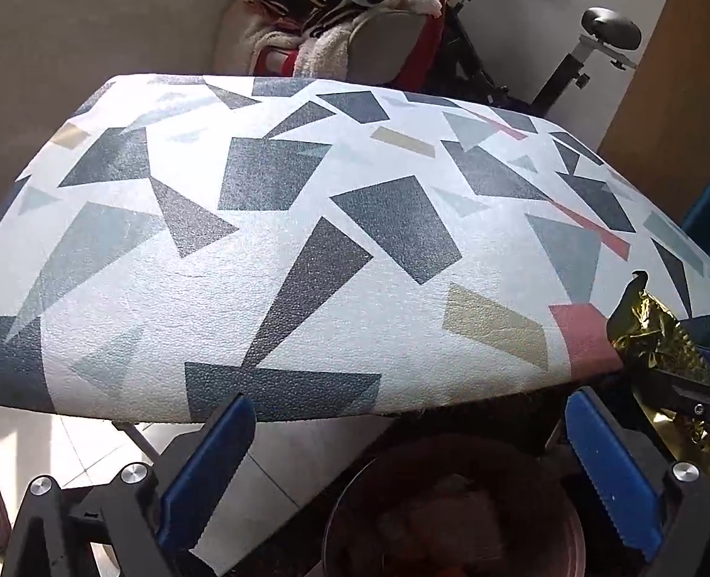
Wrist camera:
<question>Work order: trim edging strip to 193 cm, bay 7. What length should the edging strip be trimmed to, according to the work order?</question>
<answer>The edging strip should be trimmed to 193 cm.</answer>
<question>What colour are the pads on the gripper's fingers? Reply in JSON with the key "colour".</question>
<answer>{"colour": "blue"}</answer>
<question>Find the depth of the geometric-pattern cloth at column 309, row 241. Measure in inches.</question>
<answer>11.9</answer>
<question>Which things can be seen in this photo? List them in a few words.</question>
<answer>Patterned table, shiny wrapper, round bin, exercise bike, gripper</answer>
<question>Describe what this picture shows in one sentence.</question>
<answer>A gripper with two fingers faces a padded-looking surface covered in geometric shapes, with a shiny crumpled wrapper at its right edge and a round bin below.</answer>
